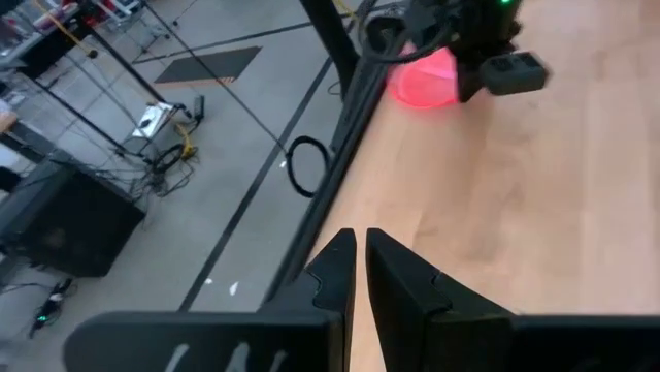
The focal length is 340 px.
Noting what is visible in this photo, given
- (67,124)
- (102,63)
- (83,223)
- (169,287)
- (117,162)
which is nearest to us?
(169,287)

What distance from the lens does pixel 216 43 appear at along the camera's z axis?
380.0cm

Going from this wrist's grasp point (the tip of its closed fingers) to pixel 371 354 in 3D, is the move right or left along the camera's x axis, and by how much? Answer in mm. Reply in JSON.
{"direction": "right", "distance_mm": 25}

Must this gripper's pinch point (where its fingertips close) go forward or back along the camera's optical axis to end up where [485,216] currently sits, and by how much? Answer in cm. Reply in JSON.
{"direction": "forward", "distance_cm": 21.9}

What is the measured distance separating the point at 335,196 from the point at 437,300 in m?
0.365

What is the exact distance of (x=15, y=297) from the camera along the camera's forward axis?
232.7 cm

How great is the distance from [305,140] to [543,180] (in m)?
1.310

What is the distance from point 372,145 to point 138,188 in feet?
8.213

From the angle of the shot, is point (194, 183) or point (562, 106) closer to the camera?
point (562, 106)

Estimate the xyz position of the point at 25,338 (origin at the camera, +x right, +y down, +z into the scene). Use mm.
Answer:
(-1858, 895, 2004)

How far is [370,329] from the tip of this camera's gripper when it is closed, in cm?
23.2

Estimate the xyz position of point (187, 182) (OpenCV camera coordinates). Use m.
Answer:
(-1.020, -0.052, 2.335)

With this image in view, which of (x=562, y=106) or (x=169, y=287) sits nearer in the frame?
(x=562, y=106)

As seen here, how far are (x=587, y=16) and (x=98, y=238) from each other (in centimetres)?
243.2

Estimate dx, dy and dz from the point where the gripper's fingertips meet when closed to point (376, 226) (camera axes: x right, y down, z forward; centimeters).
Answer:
(3.9, 2.2, 26.6)

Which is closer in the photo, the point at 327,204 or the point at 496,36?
the point at 496,36

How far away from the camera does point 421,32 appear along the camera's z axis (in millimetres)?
326

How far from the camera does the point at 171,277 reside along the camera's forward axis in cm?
181.3

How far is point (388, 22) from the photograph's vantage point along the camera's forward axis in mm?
580

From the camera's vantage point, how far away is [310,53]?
2707mm

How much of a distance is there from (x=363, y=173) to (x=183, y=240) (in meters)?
1.820

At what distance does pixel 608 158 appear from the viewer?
311mm

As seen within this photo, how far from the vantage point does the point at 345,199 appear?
0.417 metres

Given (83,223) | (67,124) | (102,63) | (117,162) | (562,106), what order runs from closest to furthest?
(562,106) → (83,223) → (117,162) → (67,124) → (102,63)

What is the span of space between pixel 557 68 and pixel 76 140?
150.82 inches

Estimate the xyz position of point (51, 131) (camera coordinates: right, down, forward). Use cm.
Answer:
(-253.5, -52.2, 297.5)

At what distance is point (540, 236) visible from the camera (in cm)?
29.7
